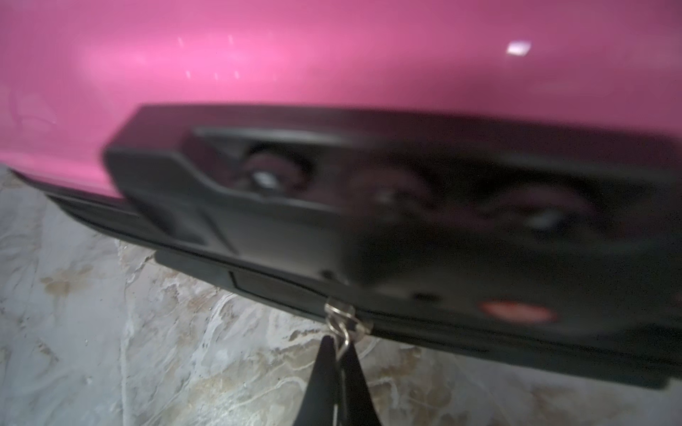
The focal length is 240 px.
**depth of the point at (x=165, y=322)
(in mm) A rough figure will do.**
208 millimeters

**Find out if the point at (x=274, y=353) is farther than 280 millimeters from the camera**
Nope

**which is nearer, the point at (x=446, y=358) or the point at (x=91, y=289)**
The point at (x=446, y=358)

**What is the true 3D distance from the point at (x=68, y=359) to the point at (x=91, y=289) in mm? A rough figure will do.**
56 millimeters

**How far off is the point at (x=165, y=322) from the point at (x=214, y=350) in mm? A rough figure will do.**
55 millimeters

